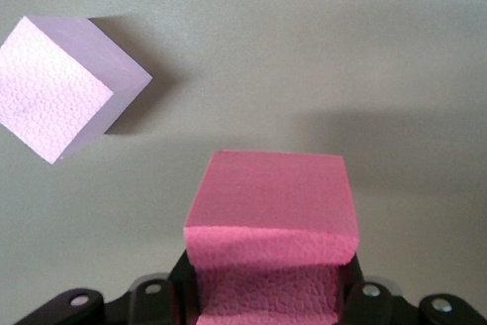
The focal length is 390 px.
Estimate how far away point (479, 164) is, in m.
0.283
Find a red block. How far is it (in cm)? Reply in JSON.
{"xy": [271, 208], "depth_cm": 13.2}
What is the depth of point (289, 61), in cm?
26.6
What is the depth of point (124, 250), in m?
0.306
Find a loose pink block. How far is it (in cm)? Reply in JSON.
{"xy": [50, 87], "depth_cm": 20.9}
